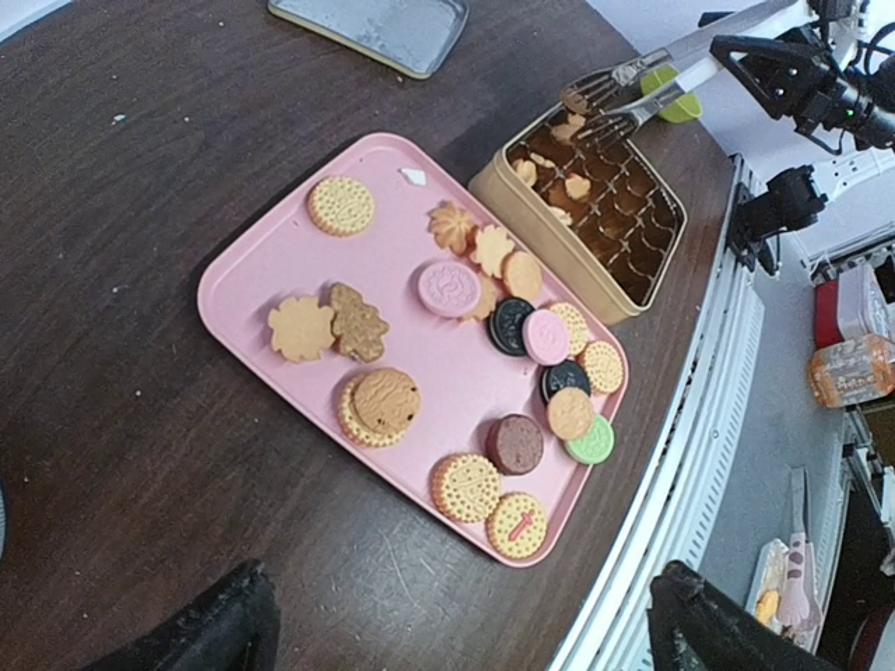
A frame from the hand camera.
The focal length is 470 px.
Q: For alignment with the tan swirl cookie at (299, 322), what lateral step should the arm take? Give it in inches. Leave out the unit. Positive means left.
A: +4.0
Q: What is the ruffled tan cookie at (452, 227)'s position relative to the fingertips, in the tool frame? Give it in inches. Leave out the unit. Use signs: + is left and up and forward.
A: [+0.4, +1.0, +12.0]
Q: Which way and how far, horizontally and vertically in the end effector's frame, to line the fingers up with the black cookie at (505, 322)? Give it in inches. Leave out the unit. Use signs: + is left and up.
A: [-1.2, -1.6]
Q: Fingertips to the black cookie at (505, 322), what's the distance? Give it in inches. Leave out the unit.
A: 10.8
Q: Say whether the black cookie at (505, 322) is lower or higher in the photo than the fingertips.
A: higher
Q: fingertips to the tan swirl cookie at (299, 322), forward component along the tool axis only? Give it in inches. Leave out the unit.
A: 7.8
